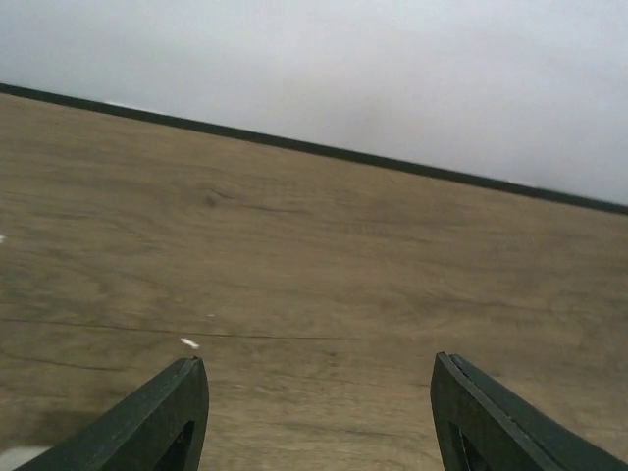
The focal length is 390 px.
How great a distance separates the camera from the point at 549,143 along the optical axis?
502 mm

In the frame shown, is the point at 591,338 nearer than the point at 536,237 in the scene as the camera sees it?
Yes

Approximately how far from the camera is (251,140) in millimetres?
450

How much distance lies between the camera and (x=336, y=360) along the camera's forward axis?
343mm

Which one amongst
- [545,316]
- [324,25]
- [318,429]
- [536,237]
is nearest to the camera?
[318,429]

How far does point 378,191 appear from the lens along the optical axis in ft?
1.51

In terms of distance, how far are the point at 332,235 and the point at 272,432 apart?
198mm

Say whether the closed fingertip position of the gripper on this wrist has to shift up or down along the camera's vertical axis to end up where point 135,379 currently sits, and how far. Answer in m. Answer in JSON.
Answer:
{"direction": "down", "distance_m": 0.073}

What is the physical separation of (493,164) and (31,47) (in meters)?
0.56

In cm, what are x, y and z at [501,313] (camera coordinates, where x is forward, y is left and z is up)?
(41.8, -20.1, -8.2)

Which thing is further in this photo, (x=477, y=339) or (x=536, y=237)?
(x=536, y=237)

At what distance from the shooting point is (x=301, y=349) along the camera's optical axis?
340 millimetres

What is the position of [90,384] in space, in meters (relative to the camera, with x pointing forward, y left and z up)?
(0.284, 0.169, -0.108)

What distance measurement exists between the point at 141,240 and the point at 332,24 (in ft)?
0.89

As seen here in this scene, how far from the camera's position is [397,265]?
16.29 inches

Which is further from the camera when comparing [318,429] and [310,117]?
[310,117]

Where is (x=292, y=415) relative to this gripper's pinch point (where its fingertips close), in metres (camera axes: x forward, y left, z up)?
(0.215, 0.021, -0.109)

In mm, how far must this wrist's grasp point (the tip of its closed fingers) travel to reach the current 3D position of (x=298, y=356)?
251

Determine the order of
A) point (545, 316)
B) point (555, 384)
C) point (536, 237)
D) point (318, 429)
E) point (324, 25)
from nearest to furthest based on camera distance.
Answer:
point (318, 429)
point (324, 25)
point (555, 384)
point (545, 316)
point (536, 237)

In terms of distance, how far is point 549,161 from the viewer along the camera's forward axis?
1.738ft

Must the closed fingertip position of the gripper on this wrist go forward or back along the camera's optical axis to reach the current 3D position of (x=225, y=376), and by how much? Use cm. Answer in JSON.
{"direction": "forward", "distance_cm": 21.6}

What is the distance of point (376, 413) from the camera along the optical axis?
1.079 feet

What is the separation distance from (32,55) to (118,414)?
0.47 m

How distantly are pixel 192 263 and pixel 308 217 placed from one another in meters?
0.13

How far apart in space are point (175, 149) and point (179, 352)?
0.22 m

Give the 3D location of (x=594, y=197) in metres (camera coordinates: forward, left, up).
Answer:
(0.601, -0.437, 0.065)

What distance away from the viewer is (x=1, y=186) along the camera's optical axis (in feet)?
1.12
